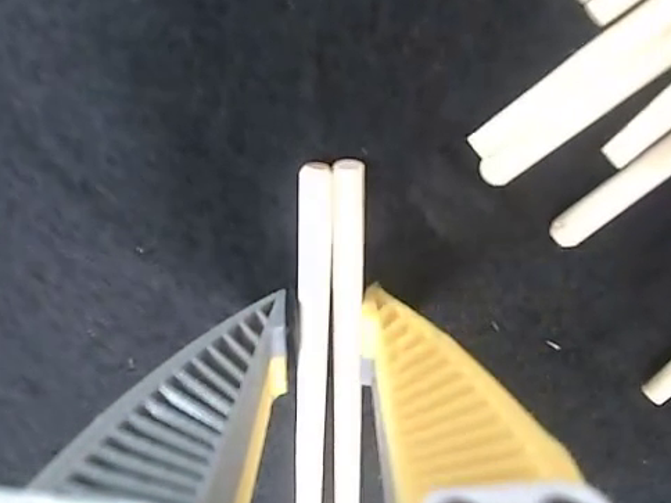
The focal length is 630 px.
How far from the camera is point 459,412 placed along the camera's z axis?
3.76 inches

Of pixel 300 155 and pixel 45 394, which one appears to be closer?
pixel 300 155

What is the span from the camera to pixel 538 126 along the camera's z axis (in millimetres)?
102

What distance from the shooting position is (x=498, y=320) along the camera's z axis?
12.3 cm

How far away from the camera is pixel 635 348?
5.06 inches

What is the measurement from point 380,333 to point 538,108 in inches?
1.81

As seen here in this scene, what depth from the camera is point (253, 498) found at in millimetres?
145

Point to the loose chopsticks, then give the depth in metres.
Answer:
(625, 65), 0.097 metres

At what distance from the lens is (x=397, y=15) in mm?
93

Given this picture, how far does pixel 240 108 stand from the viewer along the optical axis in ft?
0.327

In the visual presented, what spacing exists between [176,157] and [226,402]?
40mm

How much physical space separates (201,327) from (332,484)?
4.8 cm

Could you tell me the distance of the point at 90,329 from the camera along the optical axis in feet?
0.392

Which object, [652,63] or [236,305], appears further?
[236,305]

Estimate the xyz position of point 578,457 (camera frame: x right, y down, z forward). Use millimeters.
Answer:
(54, 46, 144)

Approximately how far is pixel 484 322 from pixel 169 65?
0.074 metres

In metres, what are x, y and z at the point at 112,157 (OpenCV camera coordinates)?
(-0.037, -0.015, 0.102)
